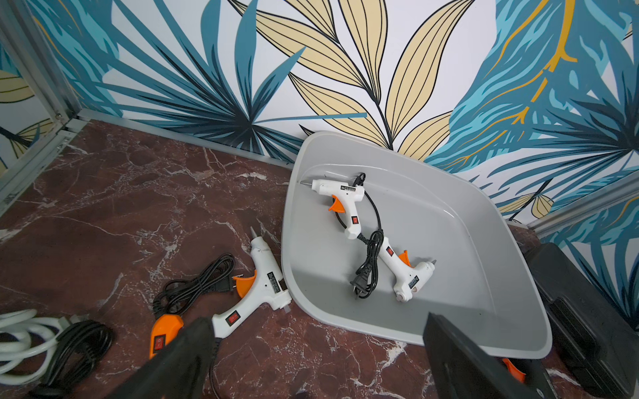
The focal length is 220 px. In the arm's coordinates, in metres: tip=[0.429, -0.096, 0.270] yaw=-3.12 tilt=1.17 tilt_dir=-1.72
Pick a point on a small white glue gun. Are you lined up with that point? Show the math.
Small white glue gun: pixel (347, 194)
Spot straight below the gripper: (244, 364)
Offset right in the image ≈ 0.133 m
Offset up in the image ≈ 0.250 m
Image right, in the arm's axes = (cos(yaw), sin(yaw)) = (cos(-3.12), sin(-3.12)) = (-1.000, -0.022)
Image up, in the arm's axes = (-sin(yaw), cos(yaw)) = (0.022, -1.000)
Move = offset right · image right + offset up · image up = 0.133 · (-1.000, -0.022) + 0.250 · (0.022, -1.000) = (-0.128, -0.253) m
Target = tip + move = (0.429, -0.096) + (-0.128, -0.253) = (0.301, -0.349) m
Distance to move = √((-0.128)² + (-0.253)²) = 0.284 m
Lined up (within 0.02 m)? 0.284 ≥ 0.02, so no
